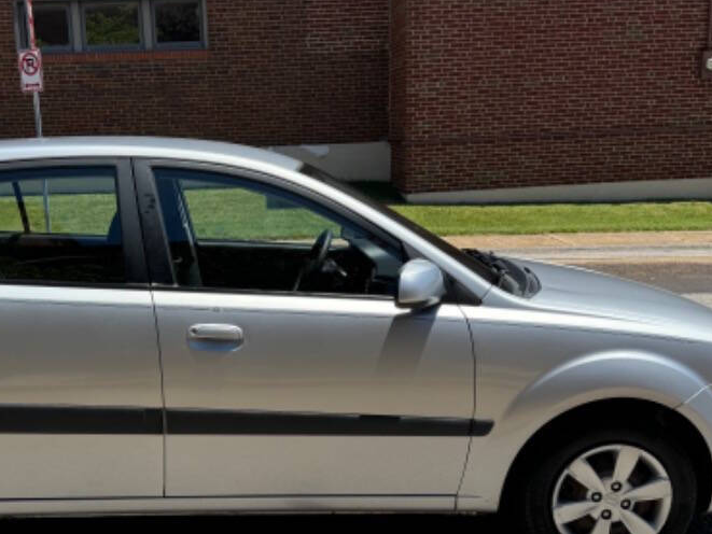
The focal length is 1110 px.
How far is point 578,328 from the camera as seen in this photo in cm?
413

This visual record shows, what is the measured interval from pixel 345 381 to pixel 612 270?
27.7 ft

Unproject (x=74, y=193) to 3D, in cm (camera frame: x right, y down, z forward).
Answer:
(-106, -28, 415)

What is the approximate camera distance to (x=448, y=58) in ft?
55.8

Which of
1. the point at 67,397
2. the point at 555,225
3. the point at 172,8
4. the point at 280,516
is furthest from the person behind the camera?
the point at 172,8

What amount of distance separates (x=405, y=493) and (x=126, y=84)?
15.6 metres

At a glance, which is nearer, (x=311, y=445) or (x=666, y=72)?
(x=311, y=445)

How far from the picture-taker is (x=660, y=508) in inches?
165

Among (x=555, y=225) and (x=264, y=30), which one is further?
(x=264, y=30)

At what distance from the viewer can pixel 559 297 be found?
4.39 metres

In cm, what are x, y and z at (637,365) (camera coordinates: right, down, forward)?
(101, 36, 412)

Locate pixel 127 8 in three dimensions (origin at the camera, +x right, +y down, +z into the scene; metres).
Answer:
(-3.82, -4.32, 18.63)

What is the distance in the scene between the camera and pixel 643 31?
56.6 feet

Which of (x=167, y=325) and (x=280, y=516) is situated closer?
(x=167, y=325)

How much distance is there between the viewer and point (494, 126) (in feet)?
57.0

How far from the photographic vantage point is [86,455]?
3.94 metres

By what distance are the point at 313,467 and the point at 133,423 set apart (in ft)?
2.24

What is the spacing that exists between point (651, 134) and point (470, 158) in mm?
2762

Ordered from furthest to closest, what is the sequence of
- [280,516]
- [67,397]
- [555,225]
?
[555,225] → [280,516] → [67,397]

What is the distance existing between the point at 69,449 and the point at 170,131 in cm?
1534

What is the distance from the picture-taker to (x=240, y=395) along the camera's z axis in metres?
3.95

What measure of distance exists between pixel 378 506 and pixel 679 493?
3.64 ft

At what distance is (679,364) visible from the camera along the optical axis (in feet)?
13.8
